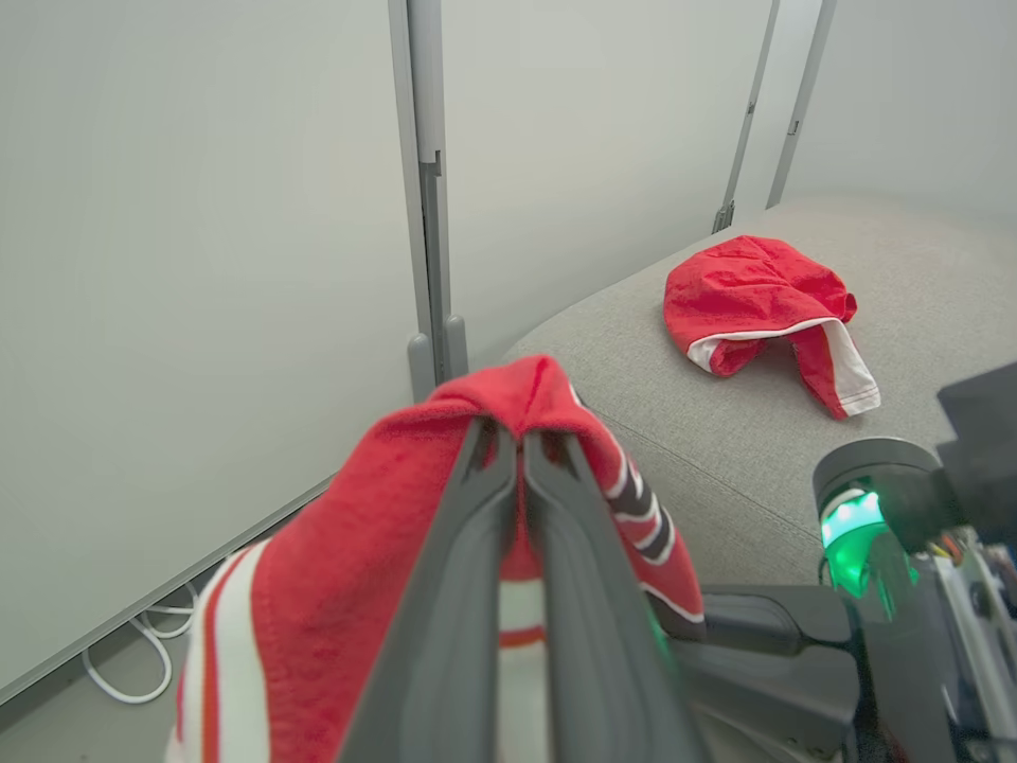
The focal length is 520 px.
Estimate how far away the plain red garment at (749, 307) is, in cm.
53.1
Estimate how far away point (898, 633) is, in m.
0.121
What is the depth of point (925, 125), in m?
1.100
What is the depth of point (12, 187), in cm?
38.4
